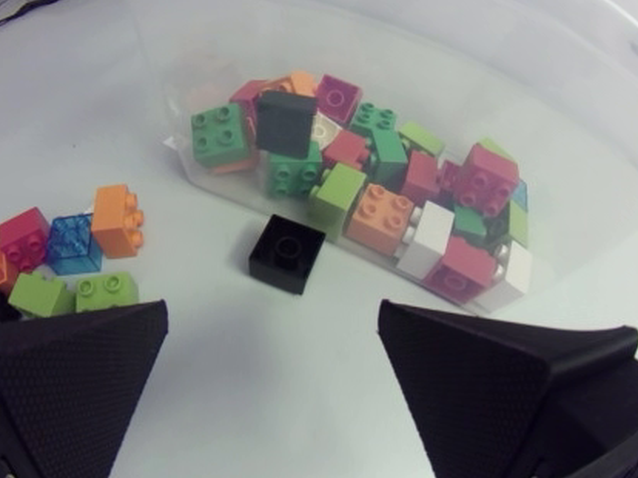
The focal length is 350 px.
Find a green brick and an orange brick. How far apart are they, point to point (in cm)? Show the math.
Green brick: pixel (108, 290), depth ~ 16.2 cm
Orange brick: pixel (378, 222), depth ~ 17.8 cm
Difference in the image plane ~ 14.3 cm
Depth difference = 17.8 - 16.2 = 1.6 cm
Total distance = sqrt(difference in the image plane**2 + depth difference**2) = sqrt(14.3**2 + 1.6**2) = 14.4 cm
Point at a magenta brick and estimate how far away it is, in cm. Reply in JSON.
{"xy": [338, 93], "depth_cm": 12.8}
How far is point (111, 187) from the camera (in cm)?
19.0
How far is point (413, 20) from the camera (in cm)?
8.7
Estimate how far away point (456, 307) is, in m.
0.19
